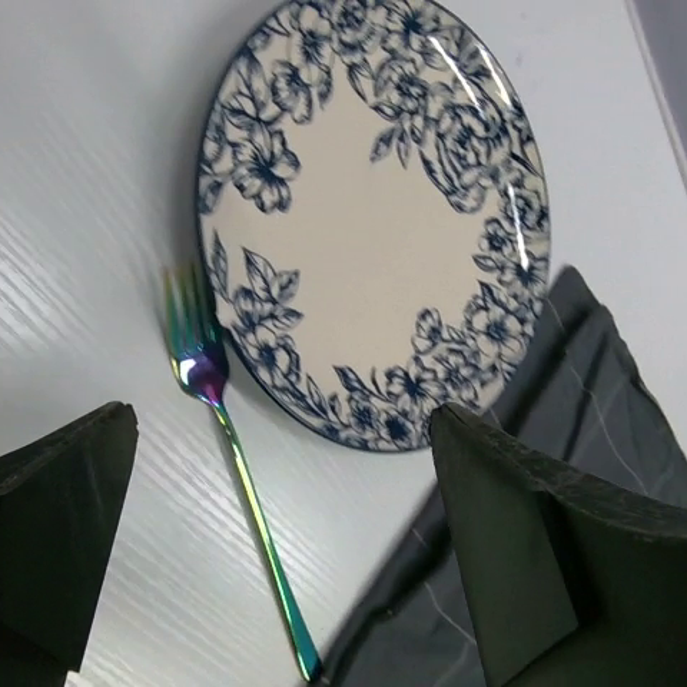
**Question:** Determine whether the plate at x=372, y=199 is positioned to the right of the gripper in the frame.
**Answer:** yes

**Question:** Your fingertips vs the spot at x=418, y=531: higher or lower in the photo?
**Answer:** higher

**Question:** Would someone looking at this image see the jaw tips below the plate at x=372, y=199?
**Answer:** yes

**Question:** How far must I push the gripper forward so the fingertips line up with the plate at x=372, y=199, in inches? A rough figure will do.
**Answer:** 6 in

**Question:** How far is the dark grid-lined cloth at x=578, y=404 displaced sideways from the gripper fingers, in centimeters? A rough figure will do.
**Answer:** 19 cm to the right

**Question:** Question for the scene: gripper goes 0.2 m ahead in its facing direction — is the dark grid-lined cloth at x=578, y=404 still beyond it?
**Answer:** no

